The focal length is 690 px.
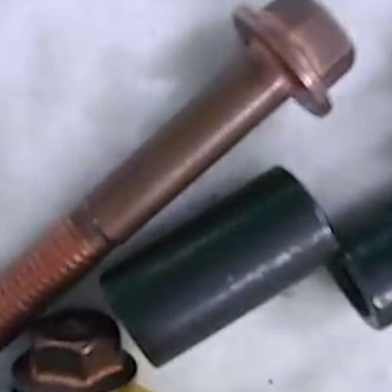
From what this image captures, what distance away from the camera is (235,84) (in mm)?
101

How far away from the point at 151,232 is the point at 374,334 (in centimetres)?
4.4

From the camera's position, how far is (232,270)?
100mm

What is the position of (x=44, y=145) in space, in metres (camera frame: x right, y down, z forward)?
(-0.024, -0.008, 0.107)

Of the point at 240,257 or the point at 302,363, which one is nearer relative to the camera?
the point at 240,257

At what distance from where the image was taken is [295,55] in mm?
97

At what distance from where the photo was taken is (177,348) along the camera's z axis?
0.101m

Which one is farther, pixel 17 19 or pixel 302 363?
pixel 302 363

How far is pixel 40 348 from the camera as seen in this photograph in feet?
0.338

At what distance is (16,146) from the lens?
0.347 feet

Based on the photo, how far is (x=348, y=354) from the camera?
0.124 meters

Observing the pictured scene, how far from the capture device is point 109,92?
107mm

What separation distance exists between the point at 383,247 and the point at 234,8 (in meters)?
0.041

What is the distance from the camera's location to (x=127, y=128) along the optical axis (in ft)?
0.357

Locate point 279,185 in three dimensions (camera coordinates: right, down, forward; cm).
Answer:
(1.2, -0.1, 10.2)

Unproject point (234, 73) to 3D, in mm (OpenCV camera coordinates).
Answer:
(5, -17, 102)

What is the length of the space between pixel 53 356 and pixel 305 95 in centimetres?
5.3

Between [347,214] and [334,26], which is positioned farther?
[347,214]

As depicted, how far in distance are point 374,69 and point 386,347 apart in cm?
4.8

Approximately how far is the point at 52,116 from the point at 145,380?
0.048 meters

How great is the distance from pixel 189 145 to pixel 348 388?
5.5 cm
